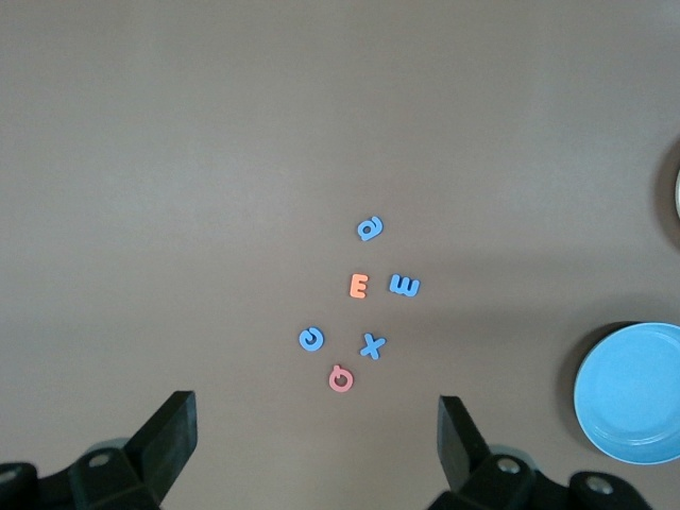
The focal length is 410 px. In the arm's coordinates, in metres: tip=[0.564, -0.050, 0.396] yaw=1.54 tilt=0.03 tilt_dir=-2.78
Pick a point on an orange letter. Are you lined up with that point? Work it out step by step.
Orange letter: pixel (357, 287)
Spot straight below the gripper: (340, 288)
Error right in the image ≈ 0.023 m
Error up in the image ≈ 0.002 m
Image right, in the arm's axes = (cos(yaw), sin(yaw)) = (cos(1.54), sin(1.54)) = (0.031, 1.000)
Image up, in the arm's axes = (-sin(yaw), cos(yaw)) = (-1.000, 0.031)
Move = error right × image right + error up × image up = 0.023 × (0.031, 1.000) + 0.002 × (-1.000, 0.031) = (-0.001, 0.023) m
Target = tip + move = (0.564, -0.050) + (-0.001, 0.023) = (0.563, -0.027) m
Length of the move = √((-0.001)² + 0.023²) = 0.023 m
Lined up (within 0.02 m)? 0.023 ≥ 0.02, so no
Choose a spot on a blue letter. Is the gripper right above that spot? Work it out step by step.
Blue letter: pixel (402, 286)
Spot straight below the gripper: (340, 288)
Error right in the image ≈ 0.084 m
Error up in the image ≈ 0.002 m
Image right, in the arm's axes = (cos(yaw), sin(yaw)) = (cos(1.54), sin(1.54)) = (0.031, 1.000)
Image up, in the arm's axes = (-sin(yaw), cos(yaw)) = (-1.000, 0.031)
Move = error right × image right + error up × image up = 0.084 × (0.031, 1.000) + 0.002 × (-1.000, 0.031) = (0.001, 0.084) m
Target = tip + move = (0.564, -0.050) + (0.001, 0.084) = (0.565, 0.034) m
Length of the move = √(0.001² + 0.084²) = 0.084 m
Lined up (within 0.02 m)? 0.084 ≥ 0.02, so no
